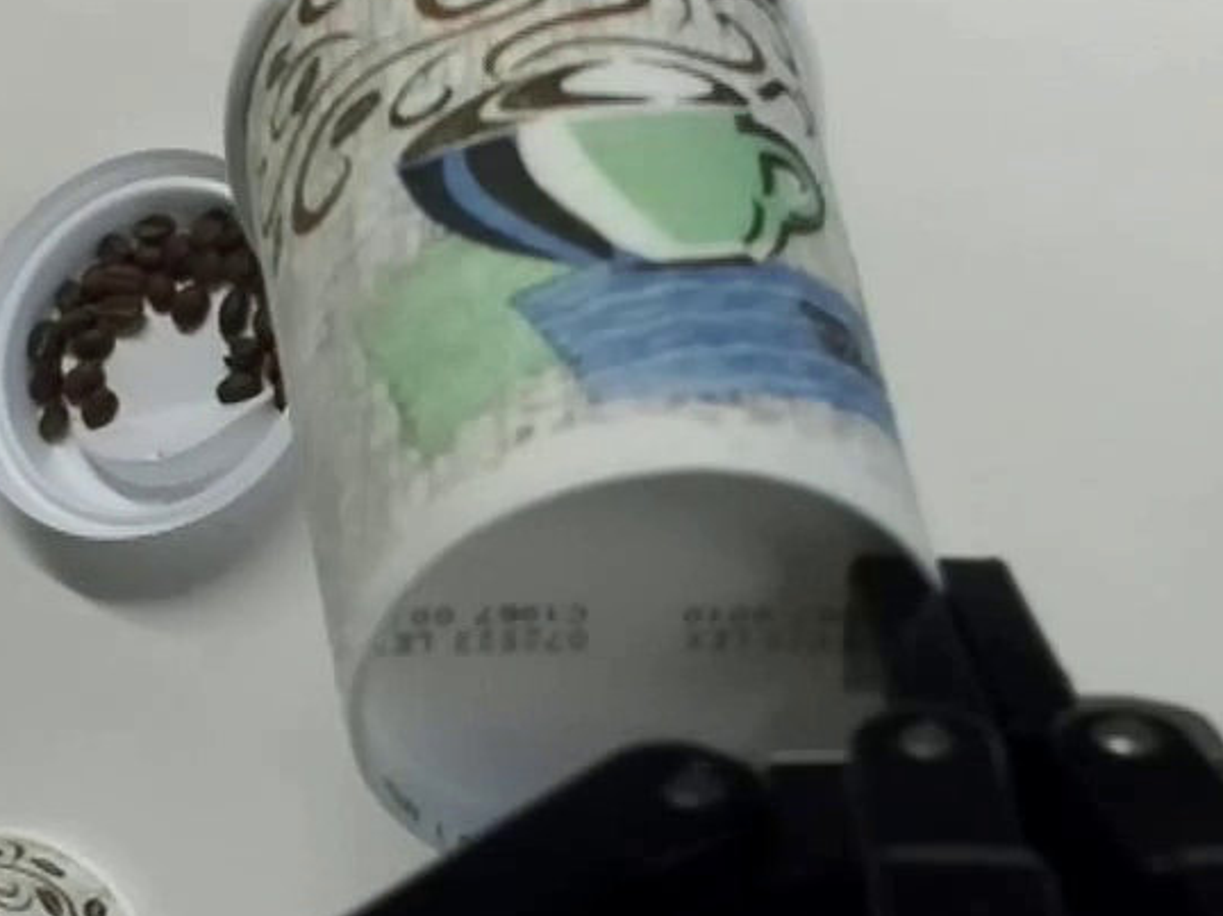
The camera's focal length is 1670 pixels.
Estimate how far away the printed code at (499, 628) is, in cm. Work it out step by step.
Physical span ~ 2.0 cm
Edges: (387, 634), (586, 625)
Span in pixels = sqrt((586 - 387)**2 + (634 - 625)**2) = 199 px
Depth = focal length * physical span / span in pixels = 1670 * 2.0 / 199 = 16.8 cm
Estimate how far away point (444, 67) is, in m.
0.19
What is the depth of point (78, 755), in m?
0.38
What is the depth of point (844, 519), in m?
0.16
